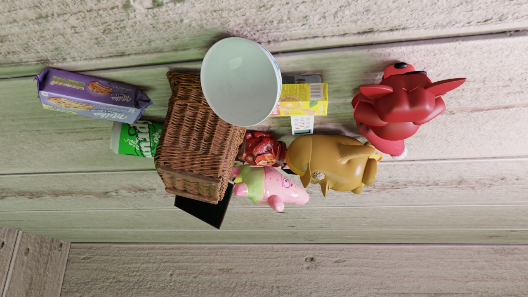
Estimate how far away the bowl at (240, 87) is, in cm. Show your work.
Opposite edges: (241, 37), (241, 127)
Actual size ≈ 15.0 cm
Apparent size = 127 - 37 = 90 px
Focal length ≈ 380 px
Distance = focal length × actual size / apparent size = 380 × 15.0 / 90 = 63.3 cm
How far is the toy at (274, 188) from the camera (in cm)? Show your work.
Opposite edges: (231, 171), (308, 201)
Actual size ≈ 21.9 cm
Apparent size = √((308 - 231)² + (201 - 171)²) = 83 px
Distance = focal length × actual size / apparent size = 380 × 21.9 / 83 = 100.3 cm
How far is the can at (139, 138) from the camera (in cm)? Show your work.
Opposite edges: (110, 138), (159, 138)
Actual size ≈ 11.7 cm
Apparent size = 159 - 110 = 49 px
Distance = focal length × actual size / apparent size = 380 × 11.7 / 49 = 90.7 cm
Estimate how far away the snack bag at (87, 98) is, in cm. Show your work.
Opposite edges: (35, 79), (152, 102)
Actual size ≈ 23.7 cm
Apparent size = √((152 - 35)² + (102 - 79)²) = 119 px
Distance = focal length × actual size / apparent size = 380 × 23.7 / 119 = 75.7 cm
